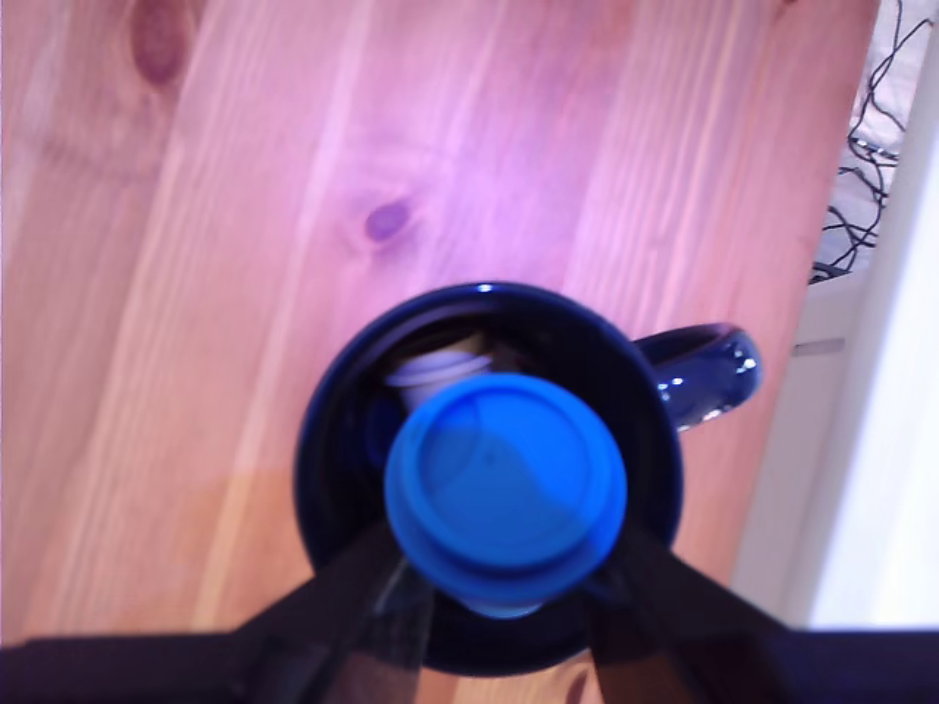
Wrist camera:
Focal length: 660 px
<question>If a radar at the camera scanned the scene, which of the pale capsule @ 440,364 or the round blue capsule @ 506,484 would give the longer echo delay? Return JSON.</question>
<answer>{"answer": "the pale capsule"}</answer>
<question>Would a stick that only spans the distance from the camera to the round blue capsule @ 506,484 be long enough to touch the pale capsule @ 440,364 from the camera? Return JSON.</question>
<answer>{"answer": "no"}</answer>
